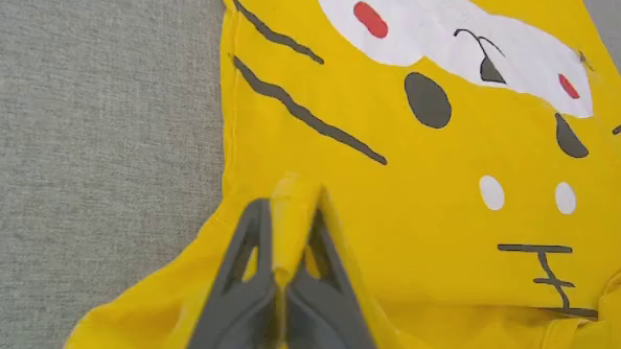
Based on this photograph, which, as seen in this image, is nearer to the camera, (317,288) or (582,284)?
(317,288)

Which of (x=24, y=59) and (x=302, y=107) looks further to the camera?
(x=302, y=107)

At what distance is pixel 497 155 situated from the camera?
287 mm

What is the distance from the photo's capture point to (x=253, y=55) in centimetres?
22.6

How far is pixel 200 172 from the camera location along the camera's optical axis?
0.655 feet

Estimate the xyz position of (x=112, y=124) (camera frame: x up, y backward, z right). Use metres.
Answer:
(0.018, -0.188, -0.074)

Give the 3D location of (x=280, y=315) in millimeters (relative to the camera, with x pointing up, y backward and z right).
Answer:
(-22, -82, -5)

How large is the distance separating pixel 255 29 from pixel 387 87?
0.245 feet

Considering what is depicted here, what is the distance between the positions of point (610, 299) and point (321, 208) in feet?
0.812

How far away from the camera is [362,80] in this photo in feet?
0.843

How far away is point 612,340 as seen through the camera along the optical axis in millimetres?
261

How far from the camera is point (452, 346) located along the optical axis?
22.3cm

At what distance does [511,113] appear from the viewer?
0.309 metres

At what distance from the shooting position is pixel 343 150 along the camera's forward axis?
0.763 ft

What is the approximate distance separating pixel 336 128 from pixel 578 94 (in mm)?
220

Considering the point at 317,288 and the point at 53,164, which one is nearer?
the point at 317,288

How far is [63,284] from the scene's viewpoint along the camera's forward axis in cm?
16.7

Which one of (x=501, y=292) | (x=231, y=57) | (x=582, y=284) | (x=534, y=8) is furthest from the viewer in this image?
(x=534, y=8)

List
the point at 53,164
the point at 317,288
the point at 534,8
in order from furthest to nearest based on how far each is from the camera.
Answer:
1. the point at 534,8
2. the point at 53,164
3. the point at 317,288

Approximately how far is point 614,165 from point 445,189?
0.162m

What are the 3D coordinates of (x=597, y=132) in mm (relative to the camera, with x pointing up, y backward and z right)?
(29, -352, 194)

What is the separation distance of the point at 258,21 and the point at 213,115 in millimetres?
56

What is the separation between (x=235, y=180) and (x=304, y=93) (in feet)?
0.195
